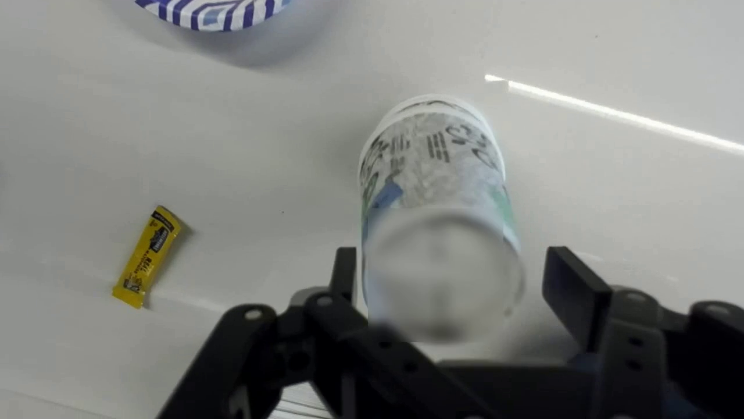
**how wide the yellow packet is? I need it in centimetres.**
2.7

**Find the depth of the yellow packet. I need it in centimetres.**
35.9

